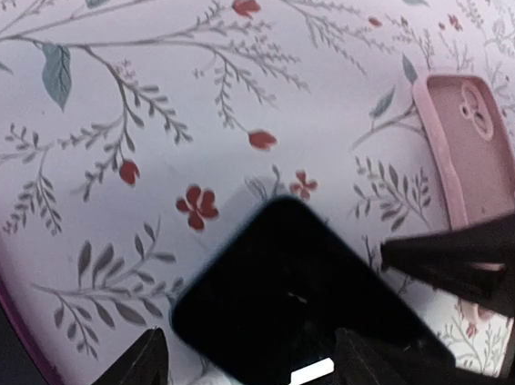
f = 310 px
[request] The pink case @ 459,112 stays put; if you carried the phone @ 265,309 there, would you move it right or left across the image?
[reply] right
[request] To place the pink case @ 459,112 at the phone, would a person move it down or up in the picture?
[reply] down
